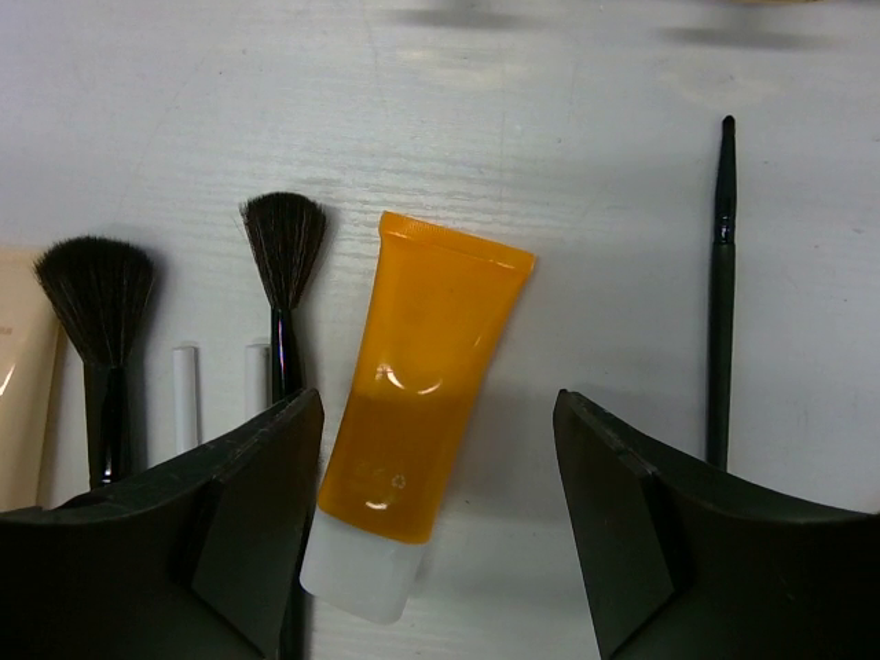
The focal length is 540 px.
The distance separating the black brush seen at 96,281 from the fingertips is 11 centimeters.
The separation between the fingertips and the beige tube measures 13 centimeters.
